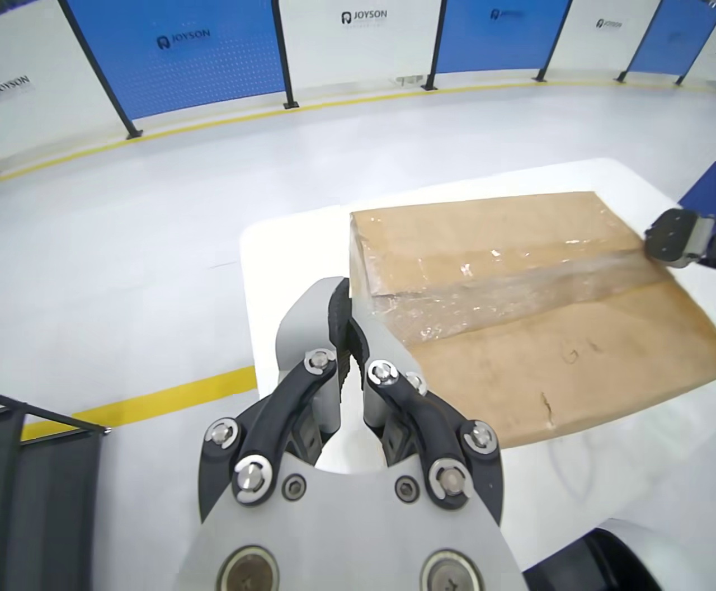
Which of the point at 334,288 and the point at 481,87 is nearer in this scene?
the point at 334,288

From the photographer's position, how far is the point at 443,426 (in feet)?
0.228

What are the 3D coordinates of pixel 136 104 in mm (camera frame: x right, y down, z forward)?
(-1797, -1692, 2112)

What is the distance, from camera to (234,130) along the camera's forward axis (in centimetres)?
224.7

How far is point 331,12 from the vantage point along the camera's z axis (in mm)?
2036

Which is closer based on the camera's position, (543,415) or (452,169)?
(543,415)

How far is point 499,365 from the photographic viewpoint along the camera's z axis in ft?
0.624

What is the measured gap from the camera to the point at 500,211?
28.9 cm

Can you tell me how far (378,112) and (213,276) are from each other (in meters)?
2.132

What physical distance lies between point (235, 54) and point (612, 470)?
310.9 centimetres

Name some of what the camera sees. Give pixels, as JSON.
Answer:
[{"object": "clear tape", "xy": [504, 280]}]

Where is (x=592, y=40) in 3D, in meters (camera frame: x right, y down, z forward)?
(2.664, -2.866, 2.503)

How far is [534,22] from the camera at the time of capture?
231.5cm

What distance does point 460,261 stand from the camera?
24.4 cm

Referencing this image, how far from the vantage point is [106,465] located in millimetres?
876

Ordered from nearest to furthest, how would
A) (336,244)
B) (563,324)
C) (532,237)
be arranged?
(563,324) < (532,237) < (336,244)

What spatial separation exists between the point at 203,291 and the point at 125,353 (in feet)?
1.371

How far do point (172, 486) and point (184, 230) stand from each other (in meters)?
1.307
